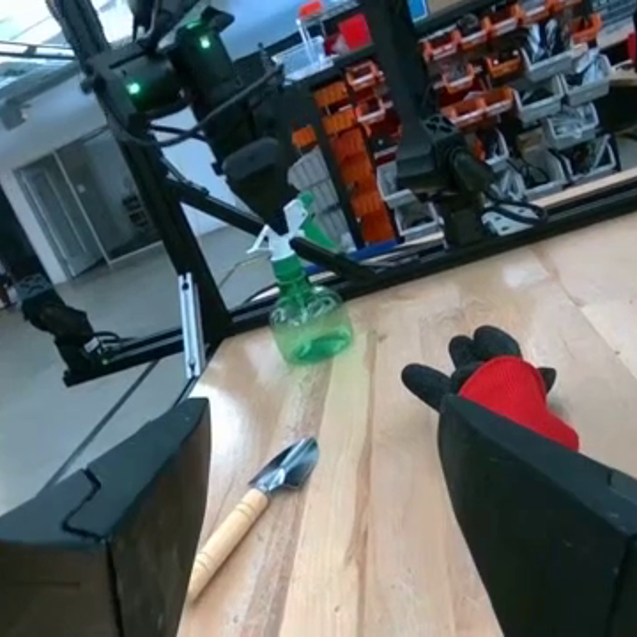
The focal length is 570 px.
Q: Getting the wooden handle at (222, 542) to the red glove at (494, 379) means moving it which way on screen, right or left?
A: Right.
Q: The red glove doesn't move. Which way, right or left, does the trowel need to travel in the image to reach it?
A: Right.
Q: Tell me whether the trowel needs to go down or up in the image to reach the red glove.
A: Up.
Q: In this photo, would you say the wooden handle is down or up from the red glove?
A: Down.
